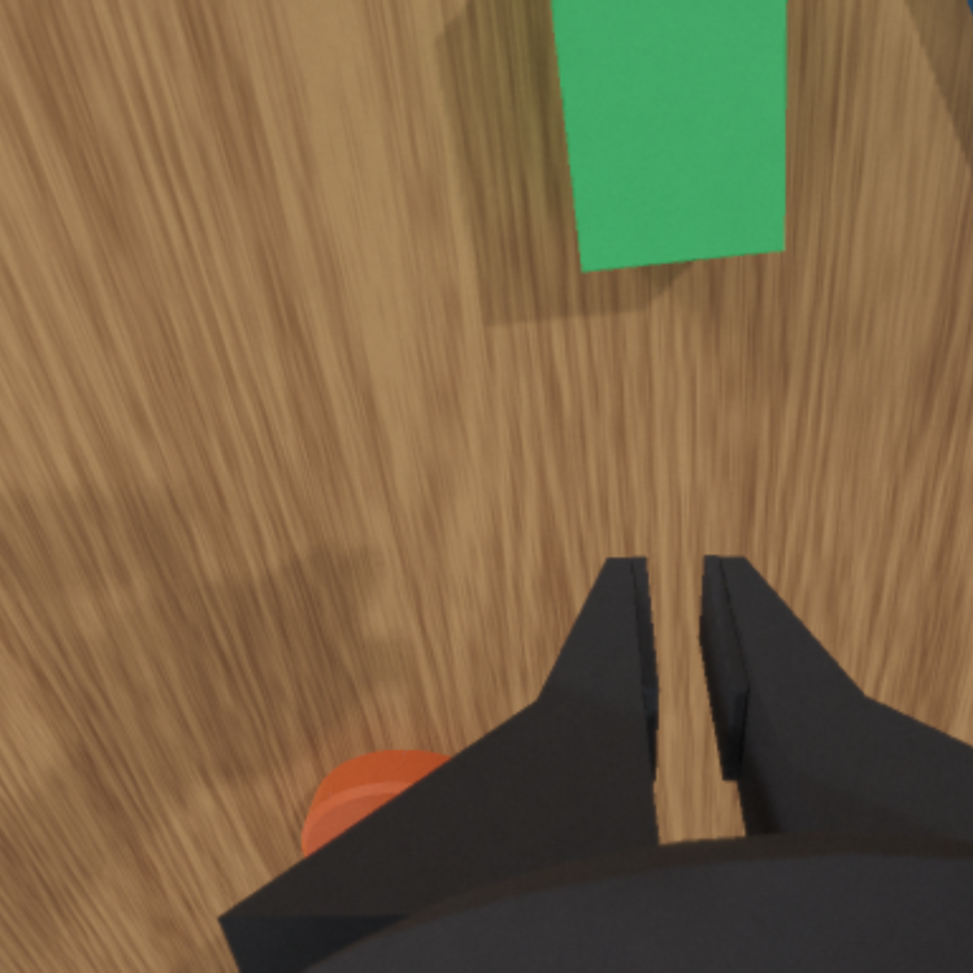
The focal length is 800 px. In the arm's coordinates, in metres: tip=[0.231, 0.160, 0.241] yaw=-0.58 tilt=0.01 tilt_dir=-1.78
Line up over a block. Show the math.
Block: at (675, 127)
Where the gripper would land: (629, 288)
Gap right in the picture ≈ 0.008 m
Gap up in the picture ≈ 0.050 m
Picture right, in the arm's axes = (cos(yaw), sin(yaw)) = (cos(-0.58), sin(-0.58)) = (0.836, -0.548)
Picture up, in the arm's axes = (-sin(yaw), cos(yaw)) = (0.548, 0.836)
Move = gap right * picture right + gap up * picture up = 0.008 * (0.836, -0.548) + 0.050 * (0.548, 0.836) = (0.034, 0.037) m
New position = tip + move = (0.231, 0.160) + (0.034, 0.037) = (0.265, 0.197) m
Distance to move = sqrt(0.034^2 + 0.037^2) = 0.050 m
Already lined up (within 0.02 m)? 0.050 >= 0.02, so no
